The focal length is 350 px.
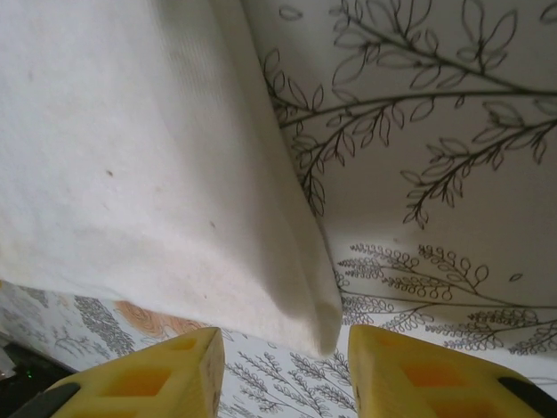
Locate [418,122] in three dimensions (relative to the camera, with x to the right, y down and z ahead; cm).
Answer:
(3.0, -1.8, 7.3)

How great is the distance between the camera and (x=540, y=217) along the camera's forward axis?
0.07m

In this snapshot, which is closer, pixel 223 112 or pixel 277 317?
pixel 223 112

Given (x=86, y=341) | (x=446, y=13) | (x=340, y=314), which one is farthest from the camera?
(x=86, y=341)

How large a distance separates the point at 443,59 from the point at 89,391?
8.9cm

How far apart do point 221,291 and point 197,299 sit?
0.02 m

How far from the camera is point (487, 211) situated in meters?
0.07

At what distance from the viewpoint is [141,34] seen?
73 mm

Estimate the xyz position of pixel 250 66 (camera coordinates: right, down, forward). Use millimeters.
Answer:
(-6, -33, 80)

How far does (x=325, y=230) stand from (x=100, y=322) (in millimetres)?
202

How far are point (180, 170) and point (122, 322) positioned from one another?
163 mm

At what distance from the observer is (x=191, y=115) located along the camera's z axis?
0.08 meters

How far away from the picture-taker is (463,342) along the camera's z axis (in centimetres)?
9.4

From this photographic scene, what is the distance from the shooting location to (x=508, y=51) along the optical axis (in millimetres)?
60

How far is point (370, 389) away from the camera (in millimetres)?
73

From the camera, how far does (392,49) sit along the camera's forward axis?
0.226 feet

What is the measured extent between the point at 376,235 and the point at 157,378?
0.202 feet

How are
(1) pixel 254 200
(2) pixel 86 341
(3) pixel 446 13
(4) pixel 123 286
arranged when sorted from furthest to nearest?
(2) pixel 86 341, (4) pixel 123 286, (1) pixel 254 200, (3) pixel 446 13

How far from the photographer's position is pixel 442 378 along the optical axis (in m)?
0.07

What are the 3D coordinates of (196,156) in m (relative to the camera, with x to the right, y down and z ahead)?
(-0.020, -0.013, 0.084)

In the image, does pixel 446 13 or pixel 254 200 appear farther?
pixel 254 200

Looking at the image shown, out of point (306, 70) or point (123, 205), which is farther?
point (123, 205)

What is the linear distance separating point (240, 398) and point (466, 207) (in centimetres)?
15.8
